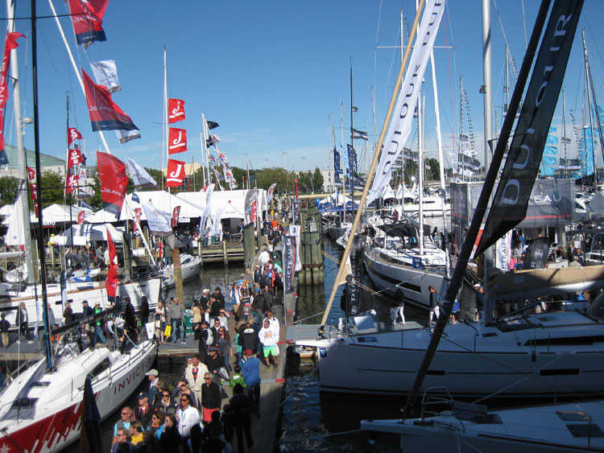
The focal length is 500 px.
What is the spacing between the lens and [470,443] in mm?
7461

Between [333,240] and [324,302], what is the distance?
25742 millimetres

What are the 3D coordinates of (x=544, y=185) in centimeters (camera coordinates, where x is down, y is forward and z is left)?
(-168, 2064, -996)

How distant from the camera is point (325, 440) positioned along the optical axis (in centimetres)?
1089

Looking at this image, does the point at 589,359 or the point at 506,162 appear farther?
the point at 589,359

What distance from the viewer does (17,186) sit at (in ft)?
52.3

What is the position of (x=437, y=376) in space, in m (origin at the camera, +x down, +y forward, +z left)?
(3.44, 11.50, -3.10)

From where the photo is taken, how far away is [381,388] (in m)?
12.0

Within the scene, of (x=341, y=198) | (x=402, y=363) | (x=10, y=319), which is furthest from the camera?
(x=341, y=198)

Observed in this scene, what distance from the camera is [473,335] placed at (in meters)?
11.7

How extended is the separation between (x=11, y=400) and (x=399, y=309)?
10.6 metres

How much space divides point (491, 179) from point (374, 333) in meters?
7.50

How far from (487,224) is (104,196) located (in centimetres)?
1295

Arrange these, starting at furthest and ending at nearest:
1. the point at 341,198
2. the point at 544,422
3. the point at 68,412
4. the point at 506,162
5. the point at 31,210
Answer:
the point at 341,198 → the point at 31,210 → the point at 68,412 → the point at 544,422 → the point at 506,162

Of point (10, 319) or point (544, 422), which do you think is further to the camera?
point (10, 319)

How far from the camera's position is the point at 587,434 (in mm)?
7156

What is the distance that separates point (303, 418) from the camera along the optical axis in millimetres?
11945

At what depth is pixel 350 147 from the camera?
1303 inches

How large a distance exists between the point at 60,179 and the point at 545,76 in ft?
167

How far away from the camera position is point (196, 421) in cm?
766

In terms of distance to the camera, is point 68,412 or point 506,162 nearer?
point 506,162

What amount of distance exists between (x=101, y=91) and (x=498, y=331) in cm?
1207

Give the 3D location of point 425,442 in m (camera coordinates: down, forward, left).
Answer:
(3.31, 7.70, -1.89)
